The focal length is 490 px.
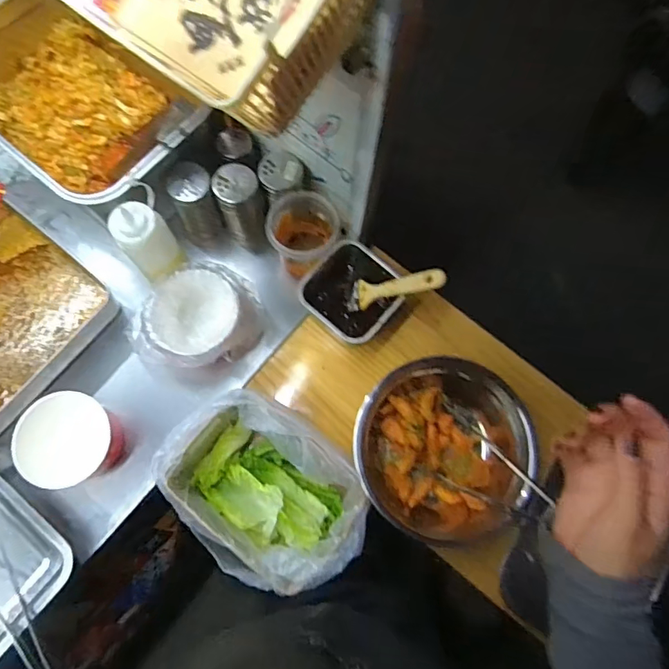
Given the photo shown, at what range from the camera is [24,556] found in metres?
0.629

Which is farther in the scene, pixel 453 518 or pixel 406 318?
pixel 406 318

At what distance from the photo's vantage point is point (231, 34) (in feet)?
1.206

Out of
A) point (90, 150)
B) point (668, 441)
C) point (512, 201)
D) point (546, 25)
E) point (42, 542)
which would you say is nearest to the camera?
point (668, 441)

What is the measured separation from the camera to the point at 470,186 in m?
2.016

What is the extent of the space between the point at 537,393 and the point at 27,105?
891 millimetres

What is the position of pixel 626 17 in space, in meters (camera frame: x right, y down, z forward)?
(0.838, -0.910, 1.401)

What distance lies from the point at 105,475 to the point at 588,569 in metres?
0.596

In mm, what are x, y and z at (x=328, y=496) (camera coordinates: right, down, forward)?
(-9, 233, 701)

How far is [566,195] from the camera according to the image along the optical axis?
1.657m

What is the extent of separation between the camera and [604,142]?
1.515 m

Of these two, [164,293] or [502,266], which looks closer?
[164,293]

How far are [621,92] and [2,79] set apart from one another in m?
1.569

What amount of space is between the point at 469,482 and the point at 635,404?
36.8cm

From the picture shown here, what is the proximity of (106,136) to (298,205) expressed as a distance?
327 millimetres

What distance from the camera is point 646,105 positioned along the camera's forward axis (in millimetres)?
1395

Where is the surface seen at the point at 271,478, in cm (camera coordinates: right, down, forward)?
(-9.0, 20.8, 70.2)

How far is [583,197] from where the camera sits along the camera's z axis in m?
1.607

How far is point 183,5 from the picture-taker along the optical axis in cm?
36.4

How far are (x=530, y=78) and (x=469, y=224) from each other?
1.900ft

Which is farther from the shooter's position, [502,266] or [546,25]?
[502,266]

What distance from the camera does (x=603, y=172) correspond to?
154.5 centimetres

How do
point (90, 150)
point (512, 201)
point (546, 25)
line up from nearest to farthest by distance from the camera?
1. point (90, 150)
2. point (546, 25)
3. point (512, 201)
